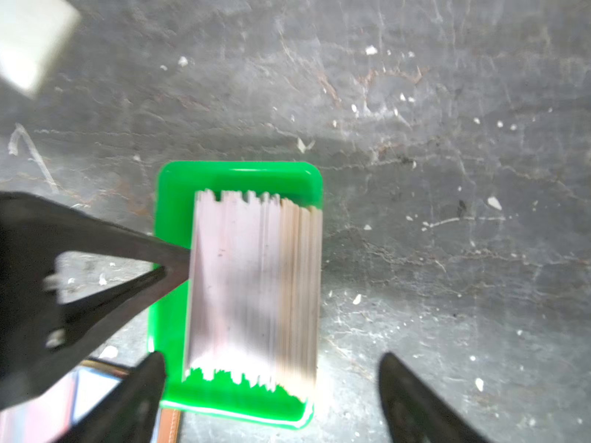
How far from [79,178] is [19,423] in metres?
0.183

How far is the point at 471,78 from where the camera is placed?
0.172 meters

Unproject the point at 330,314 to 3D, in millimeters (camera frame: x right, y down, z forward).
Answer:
(22, 59, 170)

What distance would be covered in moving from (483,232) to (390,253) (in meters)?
0.057

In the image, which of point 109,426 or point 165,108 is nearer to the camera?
point 109,426

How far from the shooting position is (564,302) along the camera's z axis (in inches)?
6.45

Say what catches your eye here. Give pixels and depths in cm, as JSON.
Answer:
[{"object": "green tray", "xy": [236, 174], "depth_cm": 13.8}]

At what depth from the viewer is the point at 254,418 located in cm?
13.0

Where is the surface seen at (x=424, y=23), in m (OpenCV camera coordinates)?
(0.085, -0.124, 0.175)

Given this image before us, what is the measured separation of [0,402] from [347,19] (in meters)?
0.256

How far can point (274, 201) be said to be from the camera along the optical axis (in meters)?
0.123

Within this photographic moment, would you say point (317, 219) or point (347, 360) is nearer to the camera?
point (317, 219)

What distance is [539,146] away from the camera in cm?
16.8

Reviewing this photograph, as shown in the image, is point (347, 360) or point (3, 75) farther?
point (3, 75)

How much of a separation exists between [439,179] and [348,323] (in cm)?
10.6

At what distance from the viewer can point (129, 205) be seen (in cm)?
18.1

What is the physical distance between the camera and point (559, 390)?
162mm

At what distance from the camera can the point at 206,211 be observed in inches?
4.91
